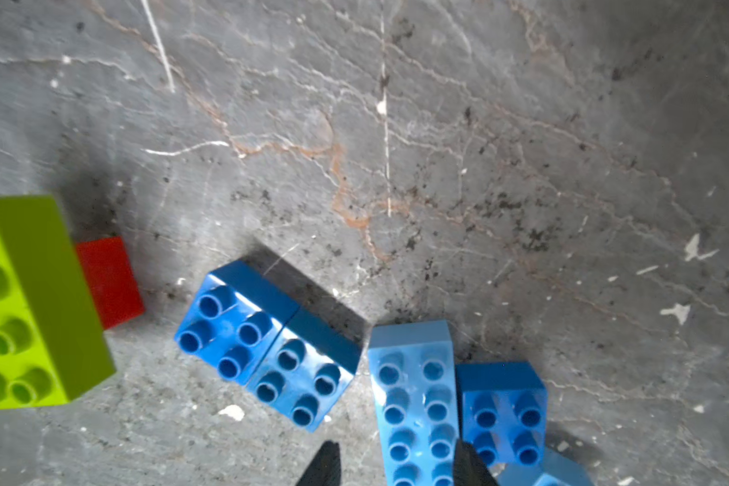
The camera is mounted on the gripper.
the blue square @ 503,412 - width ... 3.0 centimeters.
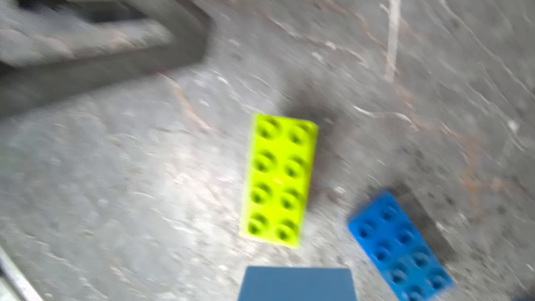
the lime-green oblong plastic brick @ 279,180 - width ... 3.4 centimeters.
